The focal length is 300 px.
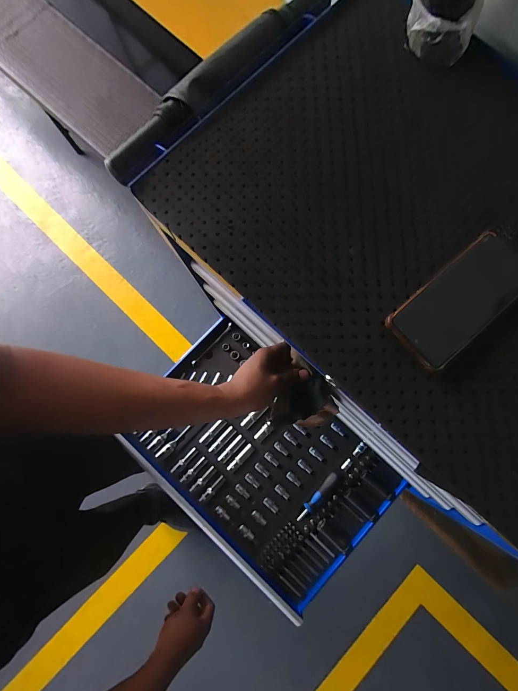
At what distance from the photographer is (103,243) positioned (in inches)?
56.90

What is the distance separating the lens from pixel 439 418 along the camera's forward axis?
293mm

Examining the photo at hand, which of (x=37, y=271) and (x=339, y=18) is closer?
(x=339, y=18)

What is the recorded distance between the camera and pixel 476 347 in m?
0.297

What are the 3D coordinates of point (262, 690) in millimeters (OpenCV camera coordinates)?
(17, 1308, 995)

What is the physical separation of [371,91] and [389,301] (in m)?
0.265

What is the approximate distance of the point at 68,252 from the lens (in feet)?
4.800

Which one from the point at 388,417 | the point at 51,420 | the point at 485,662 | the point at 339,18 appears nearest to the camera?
the point at 388,417

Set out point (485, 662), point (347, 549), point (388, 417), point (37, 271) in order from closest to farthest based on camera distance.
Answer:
point (388, 417) → point (347, 549) → point (485, 662) → point (37, 271)

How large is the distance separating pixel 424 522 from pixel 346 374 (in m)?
1.124

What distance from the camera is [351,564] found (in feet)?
3.694

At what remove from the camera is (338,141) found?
0.381 m

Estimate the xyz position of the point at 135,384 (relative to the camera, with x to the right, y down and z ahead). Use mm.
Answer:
(-141, 51, 365)

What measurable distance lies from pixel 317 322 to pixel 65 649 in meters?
1.454

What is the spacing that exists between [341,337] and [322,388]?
11.6 cm

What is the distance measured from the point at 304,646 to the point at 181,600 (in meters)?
0.930

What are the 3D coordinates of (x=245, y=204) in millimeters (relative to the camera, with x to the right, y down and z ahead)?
(-11, -163, 375)

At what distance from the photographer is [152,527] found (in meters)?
1.135

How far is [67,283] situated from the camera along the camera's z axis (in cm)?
140.8

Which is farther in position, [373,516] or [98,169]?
[98,169]

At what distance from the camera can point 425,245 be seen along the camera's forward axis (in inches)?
13.88

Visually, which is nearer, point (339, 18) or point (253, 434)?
point (339, 18)

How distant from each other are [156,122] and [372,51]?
29.7 centimetres
